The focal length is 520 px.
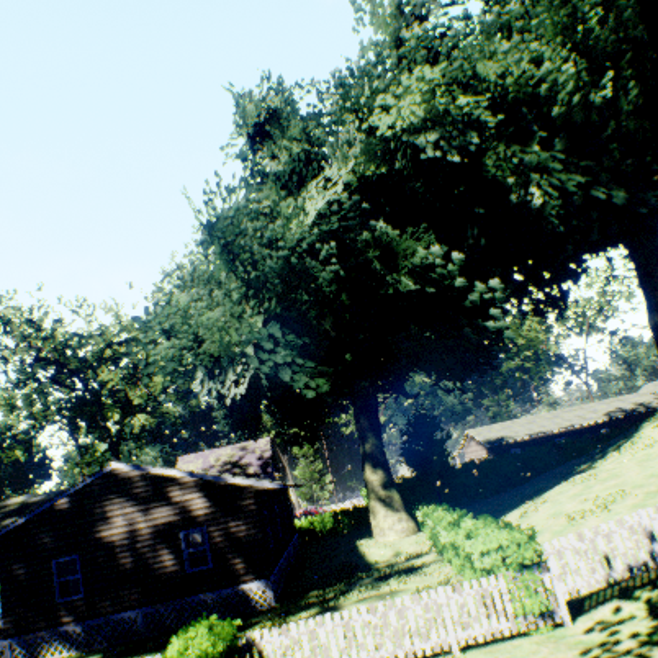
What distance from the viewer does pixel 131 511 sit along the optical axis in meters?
20.1

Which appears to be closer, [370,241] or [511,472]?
[370,241]

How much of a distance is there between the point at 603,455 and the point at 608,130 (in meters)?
15.7

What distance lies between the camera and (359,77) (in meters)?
24.2

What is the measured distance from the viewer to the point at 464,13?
2725 cm

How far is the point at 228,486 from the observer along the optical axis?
805 inches

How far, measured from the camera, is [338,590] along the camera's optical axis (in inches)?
777

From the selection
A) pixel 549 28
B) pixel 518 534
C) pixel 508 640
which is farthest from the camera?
pixel 549 28

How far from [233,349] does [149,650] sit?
14.1m

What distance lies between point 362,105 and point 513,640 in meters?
21.4

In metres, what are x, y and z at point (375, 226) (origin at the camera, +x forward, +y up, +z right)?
(21.27, 3.94, 1.84)

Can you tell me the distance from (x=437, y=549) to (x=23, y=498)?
64.8 feet

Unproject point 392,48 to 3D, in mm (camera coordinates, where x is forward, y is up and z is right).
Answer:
(24637, 12282, 2783)

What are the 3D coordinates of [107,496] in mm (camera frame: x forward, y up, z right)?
(20291, -6739, -8846)

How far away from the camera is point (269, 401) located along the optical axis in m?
30.1

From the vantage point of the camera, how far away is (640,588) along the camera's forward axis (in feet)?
36.7

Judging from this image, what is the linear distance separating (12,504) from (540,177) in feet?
95.0

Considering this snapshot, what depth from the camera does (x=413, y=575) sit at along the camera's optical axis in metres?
19.4

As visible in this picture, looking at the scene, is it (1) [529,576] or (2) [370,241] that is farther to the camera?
(2) [370,241]

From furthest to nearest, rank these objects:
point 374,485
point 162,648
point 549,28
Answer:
point 374,485 > point 549,28 > point 162,648

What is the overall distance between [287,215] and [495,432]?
4294 centimetres

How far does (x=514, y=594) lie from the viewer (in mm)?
10836

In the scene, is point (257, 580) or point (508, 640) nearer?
point (508, 640)
